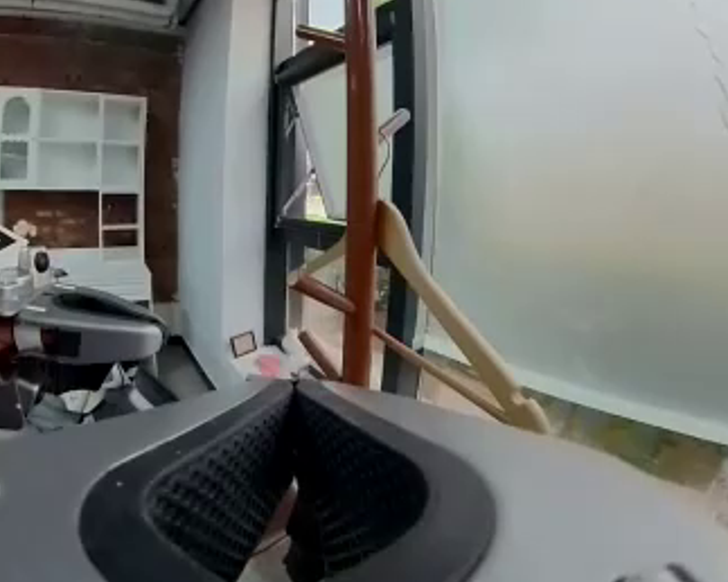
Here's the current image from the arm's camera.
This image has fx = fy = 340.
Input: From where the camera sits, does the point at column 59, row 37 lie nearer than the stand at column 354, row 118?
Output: no
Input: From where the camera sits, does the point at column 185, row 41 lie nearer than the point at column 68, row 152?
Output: no
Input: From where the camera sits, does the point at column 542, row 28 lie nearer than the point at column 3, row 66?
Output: yes
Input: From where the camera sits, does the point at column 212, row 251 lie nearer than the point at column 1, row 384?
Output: no
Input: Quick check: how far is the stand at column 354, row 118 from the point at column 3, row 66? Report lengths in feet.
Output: approx 9.5ft
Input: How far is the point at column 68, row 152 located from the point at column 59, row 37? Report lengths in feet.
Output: It comes to 3.1ft.
